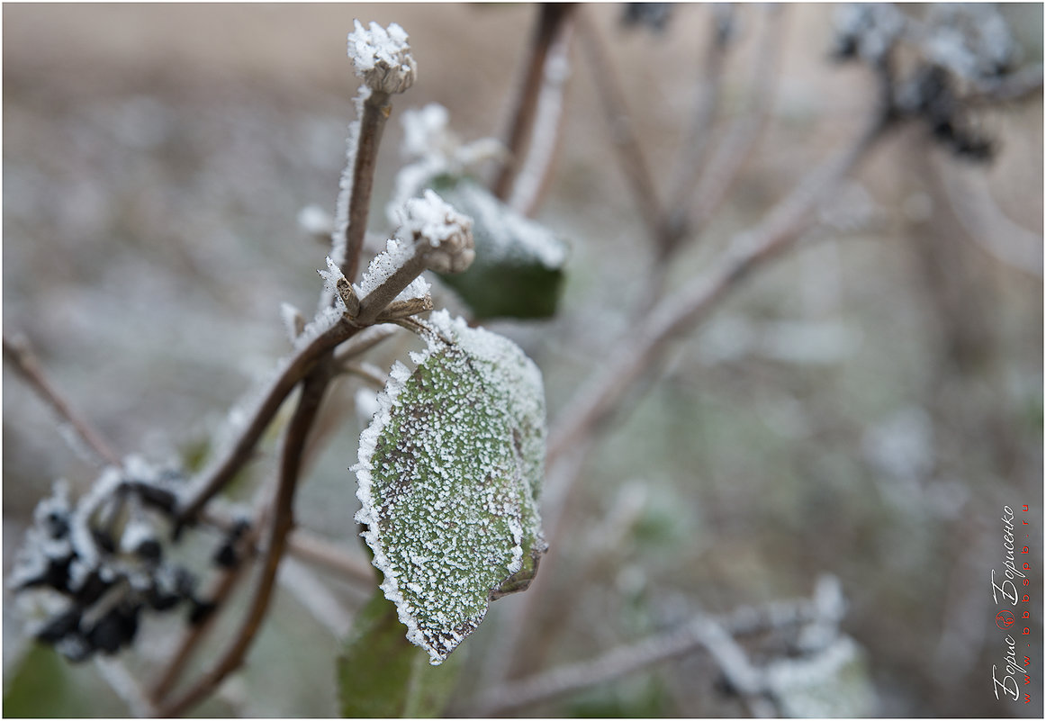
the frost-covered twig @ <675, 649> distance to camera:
18.4 centimetres
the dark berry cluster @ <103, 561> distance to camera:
13.8 centimetres
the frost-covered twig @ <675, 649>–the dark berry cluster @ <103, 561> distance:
10.3 centimetres
